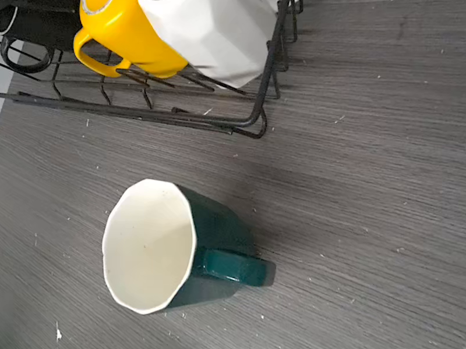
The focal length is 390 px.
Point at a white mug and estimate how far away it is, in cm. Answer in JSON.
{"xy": [208, 11], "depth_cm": 26.9}
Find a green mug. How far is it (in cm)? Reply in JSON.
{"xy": [177, 244], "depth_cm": 33.9}
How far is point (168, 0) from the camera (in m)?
0.266
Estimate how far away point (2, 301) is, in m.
0.535
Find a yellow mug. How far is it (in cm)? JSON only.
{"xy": [115, 23], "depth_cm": 32.8}
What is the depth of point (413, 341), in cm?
25.9
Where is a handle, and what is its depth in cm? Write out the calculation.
Location: (228, 266)
Opposite edges: (199, 258), (268, 275)
Apparent span = √((268 - 199)² + (275 - 258)²) = 71 px
Actual span ≈ 4.3 cm
Depth = focal length × actual span / apparent span = 390 × 4.3 / 71 = 23.6 cm
